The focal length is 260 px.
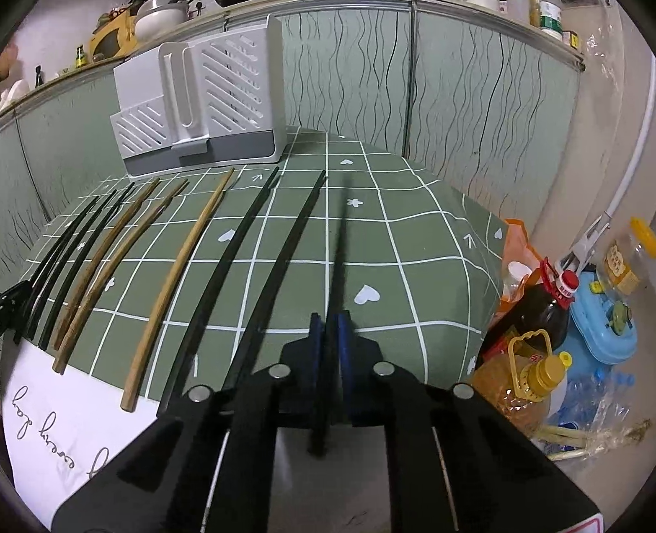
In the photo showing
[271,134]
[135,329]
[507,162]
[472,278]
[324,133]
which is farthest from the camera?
[507,162]

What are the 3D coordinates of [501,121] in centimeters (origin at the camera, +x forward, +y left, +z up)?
(41.3, -39.4, 32.4)

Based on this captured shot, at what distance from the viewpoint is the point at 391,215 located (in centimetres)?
20.3

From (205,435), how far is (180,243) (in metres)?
0.163

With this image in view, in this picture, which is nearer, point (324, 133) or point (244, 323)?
point (244, 323)

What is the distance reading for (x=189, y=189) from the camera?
245 millimetres

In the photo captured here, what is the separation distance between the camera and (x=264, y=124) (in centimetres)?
24.9

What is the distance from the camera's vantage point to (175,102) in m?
0.220

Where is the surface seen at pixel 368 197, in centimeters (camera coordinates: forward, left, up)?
(22.4, -3.6, 6.2)

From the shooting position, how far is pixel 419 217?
0.197 meters

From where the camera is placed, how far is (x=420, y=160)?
1.784 ft

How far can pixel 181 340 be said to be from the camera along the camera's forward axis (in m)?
0.123

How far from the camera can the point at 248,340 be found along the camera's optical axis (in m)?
0.125

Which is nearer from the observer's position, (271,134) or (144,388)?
(144,388)

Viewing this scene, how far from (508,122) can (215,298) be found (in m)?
0.646

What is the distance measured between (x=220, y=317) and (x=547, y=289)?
0.468m

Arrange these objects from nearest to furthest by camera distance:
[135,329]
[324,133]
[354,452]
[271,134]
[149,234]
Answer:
[354,452] < [135,329] < [149,234] < [271,134] < [324,133]

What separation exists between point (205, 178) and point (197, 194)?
38 millimetres

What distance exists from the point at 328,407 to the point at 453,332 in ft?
0.270

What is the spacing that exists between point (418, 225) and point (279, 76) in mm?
230

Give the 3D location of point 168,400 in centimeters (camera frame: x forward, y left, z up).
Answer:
(9.8, 8.0, -6.8)

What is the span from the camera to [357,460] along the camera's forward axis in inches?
3.34

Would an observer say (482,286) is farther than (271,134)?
No
